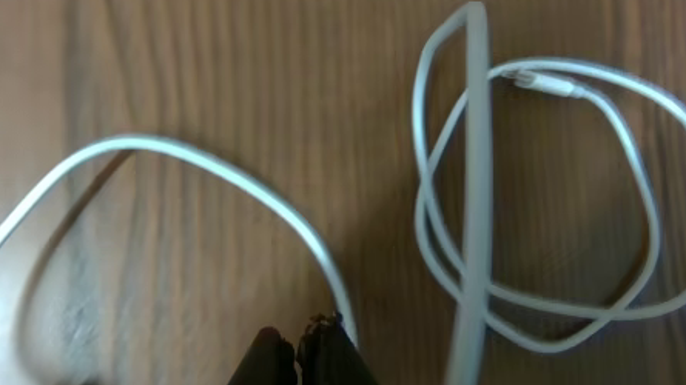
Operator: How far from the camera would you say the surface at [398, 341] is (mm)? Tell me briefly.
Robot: From the lens, the surface at [398, 341] is about 165 millimetres away.
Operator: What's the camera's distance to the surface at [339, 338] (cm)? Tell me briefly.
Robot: The surface at [339, 338] sits 9 centimetres from the camera.
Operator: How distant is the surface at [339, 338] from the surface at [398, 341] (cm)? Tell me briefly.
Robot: The estimated distance from the surface at [339, 338] to the surface at [398, 341] is 8 centimetres.
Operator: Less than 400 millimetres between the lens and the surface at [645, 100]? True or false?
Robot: true
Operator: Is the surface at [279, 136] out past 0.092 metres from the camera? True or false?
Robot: true
